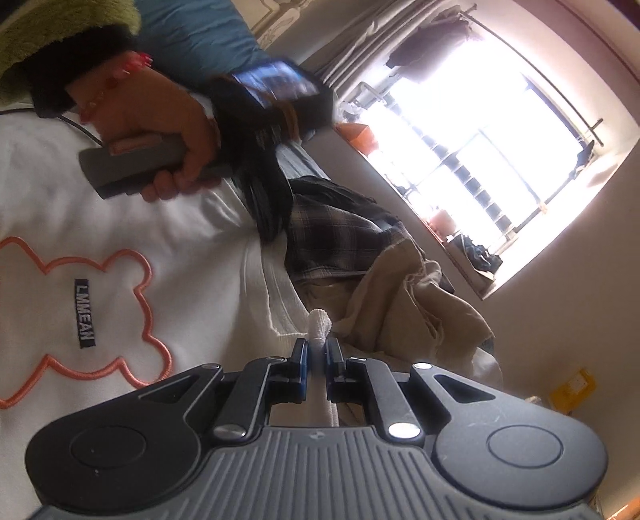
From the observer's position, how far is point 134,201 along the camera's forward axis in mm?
236

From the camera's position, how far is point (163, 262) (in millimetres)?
222

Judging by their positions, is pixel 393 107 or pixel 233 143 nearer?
pixel 233 143

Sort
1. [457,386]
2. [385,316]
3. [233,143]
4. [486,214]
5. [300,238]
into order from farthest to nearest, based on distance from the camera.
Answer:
[486,214] → [300,238] → [385,316] → [233,143] → [457,386]

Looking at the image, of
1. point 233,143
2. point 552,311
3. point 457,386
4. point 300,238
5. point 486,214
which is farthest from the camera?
point 486,214

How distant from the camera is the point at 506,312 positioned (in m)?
1.403

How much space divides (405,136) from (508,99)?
99.0 centimetres

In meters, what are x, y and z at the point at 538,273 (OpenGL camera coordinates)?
(1.210, 0.000, -1.316)

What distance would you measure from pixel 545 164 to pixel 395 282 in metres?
2.444

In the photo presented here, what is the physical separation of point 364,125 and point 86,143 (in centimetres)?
172.6

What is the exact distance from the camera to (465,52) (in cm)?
170.4

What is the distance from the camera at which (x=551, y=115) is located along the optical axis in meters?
1.629

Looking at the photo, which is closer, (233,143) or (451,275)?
(233,143)

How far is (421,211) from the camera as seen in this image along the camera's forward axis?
83.12 inches

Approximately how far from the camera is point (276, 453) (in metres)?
0.051

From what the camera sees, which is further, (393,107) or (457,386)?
(393,107)

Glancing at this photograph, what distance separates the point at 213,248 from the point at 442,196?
2206 millimetres

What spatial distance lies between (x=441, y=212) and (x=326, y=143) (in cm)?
88.9

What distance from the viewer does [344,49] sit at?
1.361 meters

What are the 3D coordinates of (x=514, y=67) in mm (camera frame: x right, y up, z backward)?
(1636, 1713, -1629)

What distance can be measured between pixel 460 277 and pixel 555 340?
0.711 metres

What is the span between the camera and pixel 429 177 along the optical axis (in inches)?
84.64

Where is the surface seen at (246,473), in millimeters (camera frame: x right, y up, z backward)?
(-13, -36, -45)
